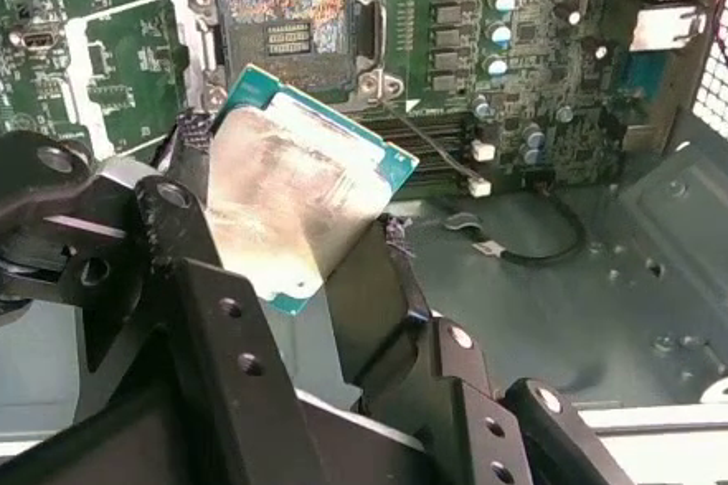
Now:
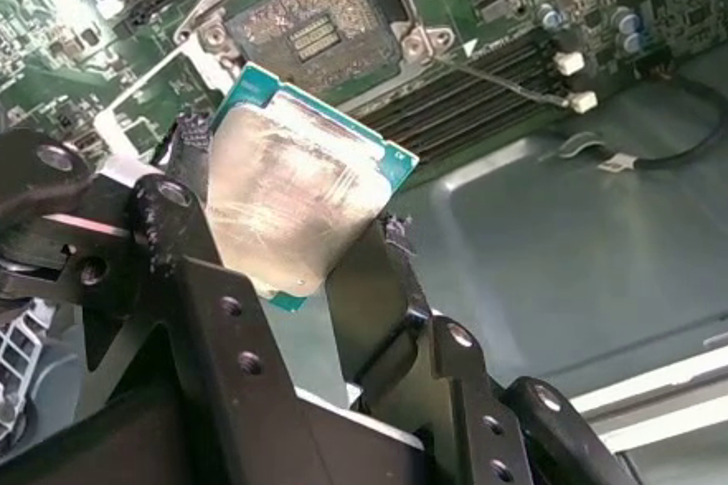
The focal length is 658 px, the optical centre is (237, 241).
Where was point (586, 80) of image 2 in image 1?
[489, 171]
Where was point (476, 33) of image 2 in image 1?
[420, 95]
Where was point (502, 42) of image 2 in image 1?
[437, 111]
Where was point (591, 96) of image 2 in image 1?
[487, 186]
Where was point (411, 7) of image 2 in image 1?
[381, 49]
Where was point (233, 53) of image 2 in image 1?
[212, 20]
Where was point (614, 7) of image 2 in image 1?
[530, 121]
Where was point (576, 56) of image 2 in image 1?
[490, 148]
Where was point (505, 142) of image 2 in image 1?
[403, 198]
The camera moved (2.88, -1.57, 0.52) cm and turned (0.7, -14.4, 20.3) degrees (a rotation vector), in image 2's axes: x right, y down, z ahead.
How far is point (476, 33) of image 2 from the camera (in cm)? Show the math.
In image 1: (420, 95)
Lens distortion: small
Without the rotation = (420, 95) rotated by (-0.7, 14.4, -20.3) degrees = (541, -1)
Disparity in x = 541 - 476 = 65 px
Pixels from centre = 541 - 237 = 304 px
Depth = (focal length * move right - pixels from centre * move ahead) / disparity = (658 * 2.88 - 304 * 0.52) / 65 = (1895.04 - 158.08) / 65 = 1736.96 / 65 = 26.7 cm
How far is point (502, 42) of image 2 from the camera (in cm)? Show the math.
In image 1: (437, 111)
Lens distortion: small
Without the rotation = (437, 111) rotated by (-0.7, 14.4, -20.3) degrees = (566, 7)
Disparity in x = 566 - 502 = 64 px
Pixels from centre = 566 - 237 = 329 px
Depth = (focal length * move right - pixels from centre * move ahead) / disparity = (658 * 2.88 - 329 * 0.52) / 64 = (1895.04 - 171.08) / 64 = 1723.96 / 64 = 26.9 cm
